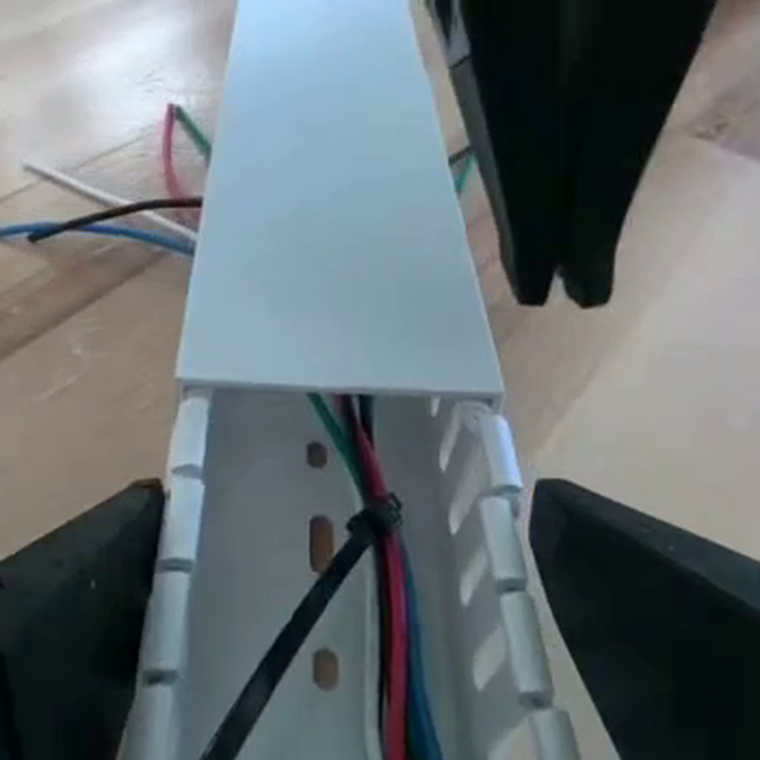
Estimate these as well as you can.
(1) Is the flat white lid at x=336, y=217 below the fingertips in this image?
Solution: No.
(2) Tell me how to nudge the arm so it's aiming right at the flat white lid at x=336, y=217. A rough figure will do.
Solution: 3 millimeters left, then 41 millimeters up.
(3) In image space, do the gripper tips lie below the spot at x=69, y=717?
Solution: No.
